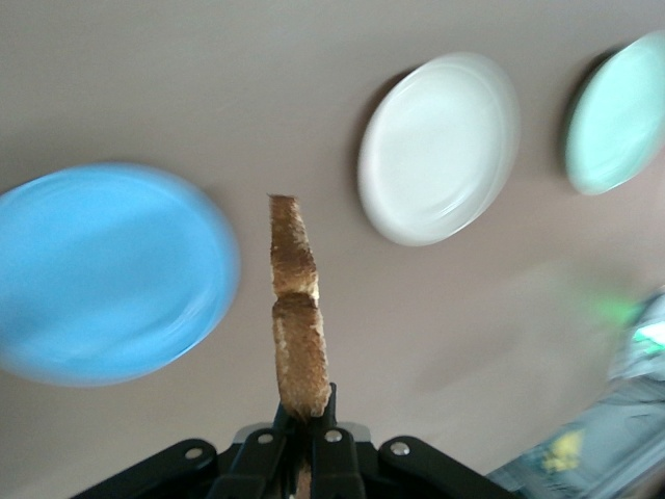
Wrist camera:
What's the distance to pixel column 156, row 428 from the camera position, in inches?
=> 17.6 inches.
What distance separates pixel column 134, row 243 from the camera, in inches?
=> 14.0 inches.
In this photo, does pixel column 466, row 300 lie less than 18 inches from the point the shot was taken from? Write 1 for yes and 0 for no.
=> 0
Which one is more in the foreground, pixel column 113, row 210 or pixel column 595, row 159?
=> Pixel column 113, row 210.
